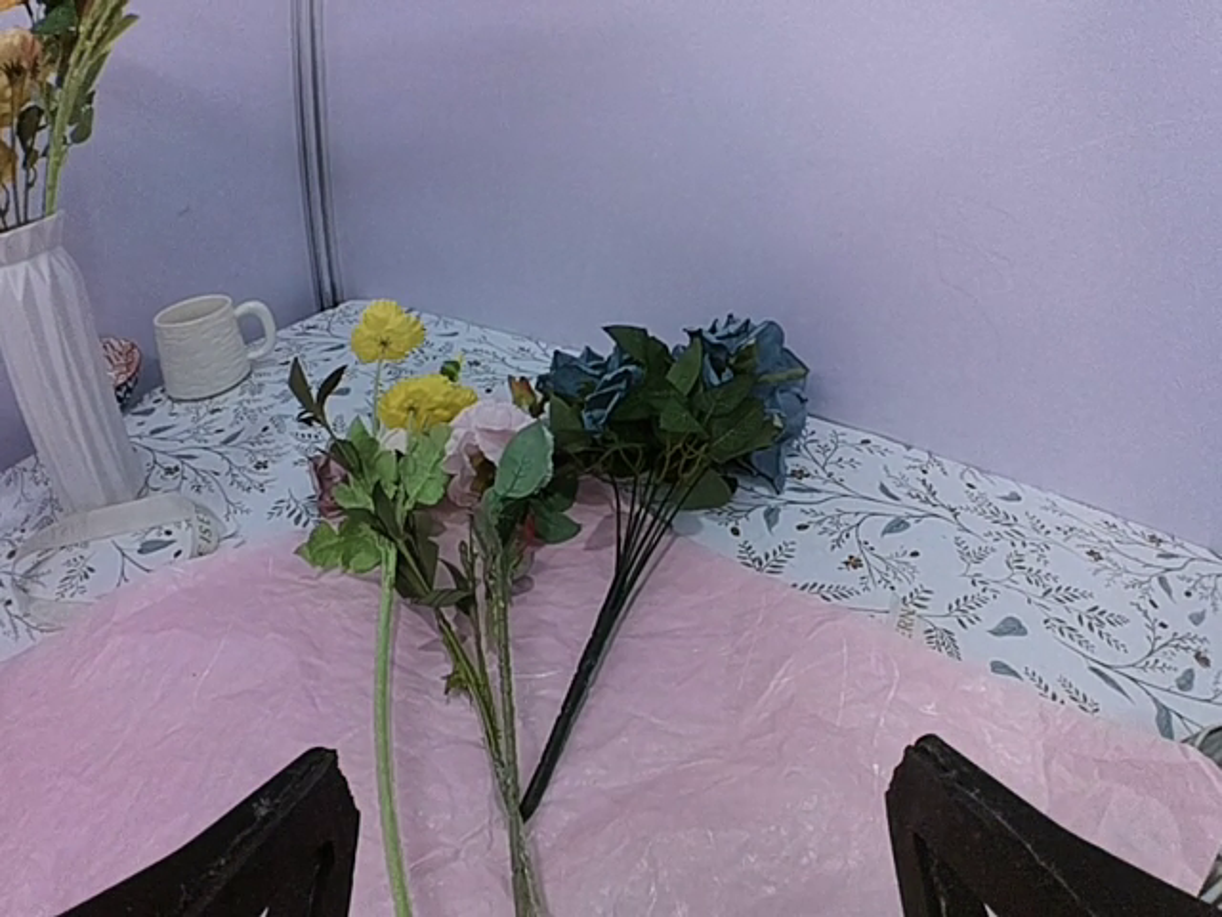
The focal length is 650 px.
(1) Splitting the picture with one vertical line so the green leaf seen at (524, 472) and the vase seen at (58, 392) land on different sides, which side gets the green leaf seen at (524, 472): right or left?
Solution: right
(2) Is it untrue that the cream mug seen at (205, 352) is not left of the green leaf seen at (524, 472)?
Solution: yes
